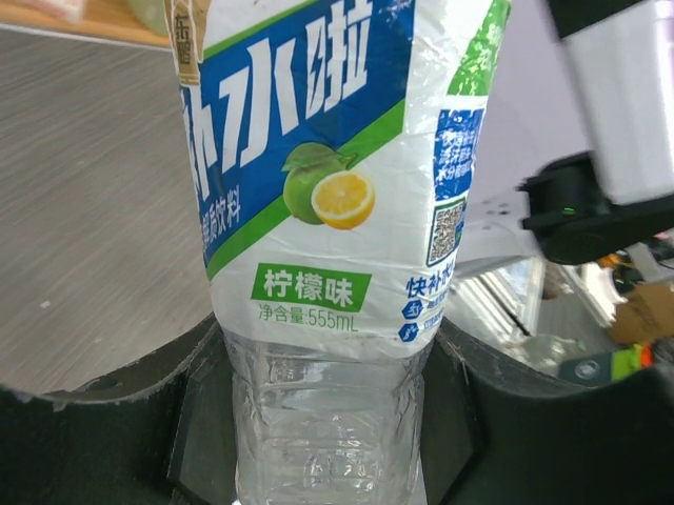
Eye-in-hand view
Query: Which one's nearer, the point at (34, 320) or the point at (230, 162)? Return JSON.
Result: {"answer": "point at (230, 162)"}
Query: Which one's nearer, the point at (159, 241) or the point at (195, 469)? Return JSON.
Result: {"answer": "point at (195, 469)"}
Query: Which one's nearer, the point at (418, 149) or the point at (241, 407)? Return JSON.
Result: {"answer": "point at (418, 149)"}
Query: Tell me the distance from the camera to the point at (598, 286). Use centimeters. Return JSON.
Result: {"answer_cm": 128.4}
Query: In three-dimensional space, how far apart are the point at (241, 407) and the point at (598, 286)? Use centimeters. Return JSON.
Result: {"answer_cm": 145.1}
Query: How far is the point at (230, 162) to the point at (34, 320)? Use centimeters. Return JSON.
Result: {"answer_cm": 44.5}
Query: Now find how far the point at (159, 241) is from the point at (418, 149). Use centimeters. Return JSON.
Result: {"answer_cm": 50.6}
